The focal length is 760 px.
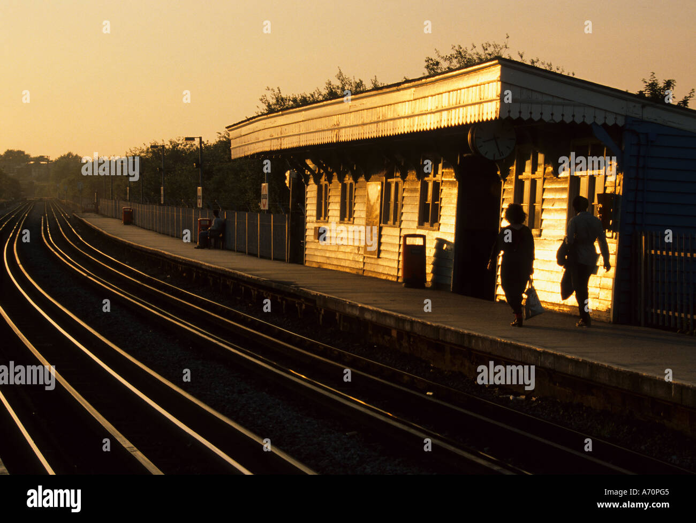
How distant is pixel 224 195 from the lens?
7575 cm

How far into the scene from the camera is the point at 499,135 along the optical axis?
1271cm

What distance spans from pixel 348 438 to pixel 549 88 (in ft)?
19.8

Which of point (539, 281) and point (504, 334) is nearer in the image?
point (504, 334)

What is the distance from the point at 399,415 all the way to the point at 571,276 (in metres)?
3.86

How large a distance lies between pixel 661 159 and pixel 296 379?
625 cm

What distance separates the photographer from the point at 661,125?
11.2 m

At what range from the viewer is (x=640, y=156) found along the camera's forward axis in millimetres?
11125

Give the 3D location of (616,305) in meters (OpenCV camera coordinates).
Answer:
(3.98, 0.65, 11.23)

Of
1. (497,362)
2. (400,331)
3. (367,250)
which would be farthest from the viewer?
(367,250)

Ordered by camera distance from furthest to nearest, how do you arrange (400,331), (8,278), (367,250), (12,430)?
1. (8,278)
2. (367,250)
3. (400,331)
4. (12,430)

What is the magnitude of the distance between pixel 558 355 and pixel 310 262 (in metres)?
14.5

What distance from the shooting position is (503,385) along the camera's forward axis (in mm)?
9672

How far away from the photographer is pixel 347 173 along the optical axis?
1973cm

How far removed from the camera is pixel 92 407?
829 centimetres

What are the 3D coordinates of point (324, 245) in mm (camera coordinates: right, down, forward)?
(-655, -459, 21328)

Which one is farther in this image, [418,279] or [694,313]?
[418,279]

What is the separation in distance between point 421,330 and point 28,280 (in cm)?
1547

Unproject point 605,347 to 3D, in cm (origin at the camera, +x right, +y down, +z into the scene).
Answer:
(305, 102, 898)

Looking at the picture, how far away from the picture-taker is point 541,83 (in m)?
10.6

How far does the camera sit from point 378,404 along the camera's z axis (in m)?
8.72

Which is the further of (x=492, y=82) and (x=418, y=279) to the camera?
(x=418, y=279)

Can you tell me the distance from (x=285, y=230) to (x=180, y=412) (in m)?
16.8
